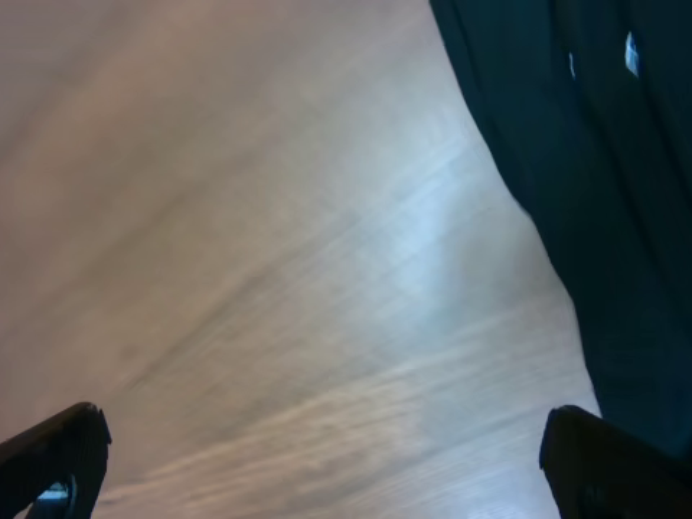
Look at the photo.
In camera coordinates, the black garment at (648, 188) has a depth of 284 mm.
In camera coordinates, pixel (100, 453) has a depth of 93 mm.
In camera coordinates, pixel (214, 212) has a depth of 403 mm.
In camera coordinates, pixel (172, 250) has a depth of 422 mm.
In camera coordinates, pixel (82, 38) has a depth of 403 mm.
